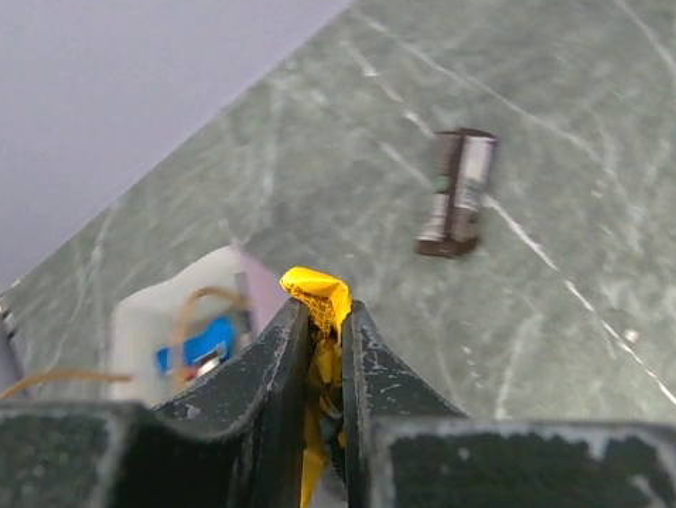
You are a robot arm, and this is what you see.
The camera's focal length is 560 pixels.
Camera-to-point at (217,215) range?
597mm
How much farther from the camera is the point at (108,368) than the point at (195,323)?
186mm
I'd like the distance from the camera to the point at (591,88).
493mm
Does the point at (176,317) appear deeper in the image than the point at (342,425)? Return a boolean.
true
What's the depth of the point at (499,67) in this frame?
531mm
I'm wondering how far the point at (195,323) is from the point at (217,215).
215mm
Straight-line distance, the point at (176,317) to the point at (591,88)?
409mm
